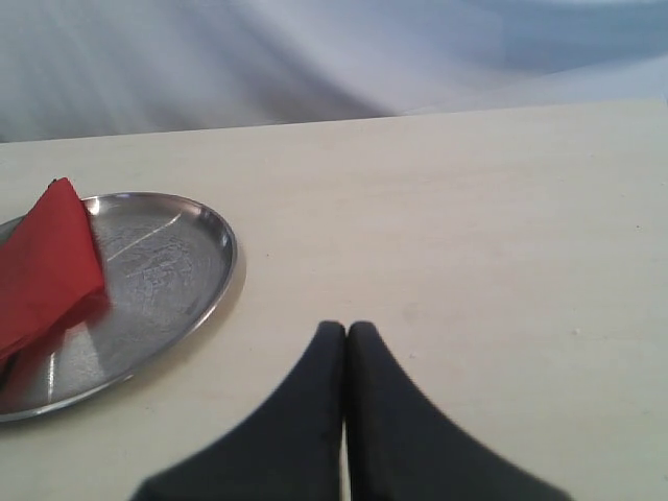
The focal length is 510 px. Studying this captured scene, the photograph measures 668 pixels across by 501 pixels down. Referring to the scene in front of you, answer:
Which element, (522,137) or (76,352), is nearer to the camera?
(76,352)

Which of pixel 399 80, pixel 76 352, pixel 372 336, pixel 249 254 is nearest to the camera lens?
pixel 372 336

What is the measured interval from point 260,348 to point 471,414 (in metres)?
0.145

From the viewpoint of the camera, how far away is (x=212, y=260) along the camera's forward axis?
1.433 ft

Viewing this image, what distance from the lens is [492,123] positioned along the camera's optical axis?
2.109 feet

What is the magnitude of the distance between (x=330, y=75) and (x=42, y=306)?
0.791 metres

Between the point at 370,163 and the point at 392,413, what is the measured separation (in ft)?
1.681

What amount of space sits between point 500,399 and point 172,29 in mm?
976

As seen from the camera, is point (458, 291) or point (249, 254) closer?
point (458, 291)

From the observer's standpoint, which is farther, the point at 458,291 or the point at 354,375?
the point at 458,291

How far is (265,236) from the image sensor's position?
47.3cm

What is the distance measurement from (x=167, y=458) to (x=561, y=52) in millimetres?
956

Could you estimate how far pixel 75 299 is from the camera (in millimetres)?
387

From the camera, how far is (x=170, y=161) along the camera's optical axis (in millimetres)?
619

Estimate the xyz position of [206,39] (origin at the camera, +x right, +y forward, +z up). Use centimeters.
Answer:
(-25.6, 104.5, 38.4)

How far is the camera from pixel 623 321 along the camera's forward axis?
0.356 meters

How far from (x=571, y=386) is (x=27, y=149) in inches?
26.81

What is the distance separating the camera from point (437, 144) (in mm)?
604

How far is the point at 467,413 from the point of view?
30.6 cm

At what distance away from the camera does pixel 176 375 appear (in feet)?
1.132

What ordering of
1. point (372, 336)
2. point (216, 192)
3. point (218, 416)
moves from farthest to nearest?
point (216, 192), point (218, 416), point (372, 336)

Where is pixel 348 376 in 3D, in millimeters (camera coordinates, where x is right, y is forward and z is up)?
(3, 100, -29)

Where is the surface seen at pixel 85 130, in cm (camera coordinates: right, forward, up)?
(-55.4, 115.9, 22.0)
